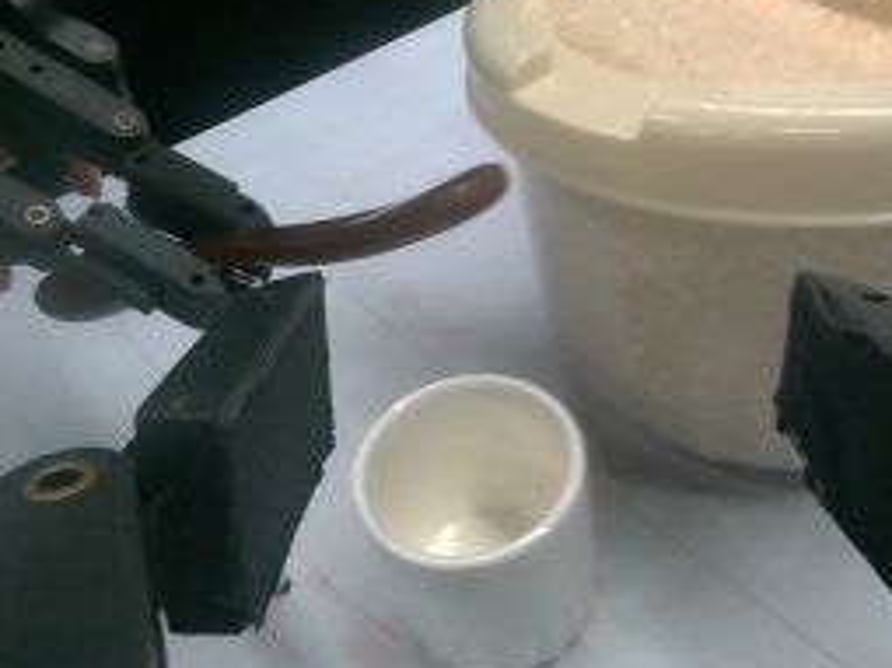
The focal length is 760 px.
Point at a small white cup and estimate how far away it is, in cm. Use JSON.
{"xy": [470, 459], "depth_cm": 24.4}
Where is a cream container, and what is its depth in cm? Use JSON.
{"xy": [739, 159], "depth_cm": 16.2}
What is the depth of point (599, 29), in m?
0.212
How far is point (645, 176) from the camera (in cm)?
17.2
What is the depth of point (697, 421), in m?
0.240
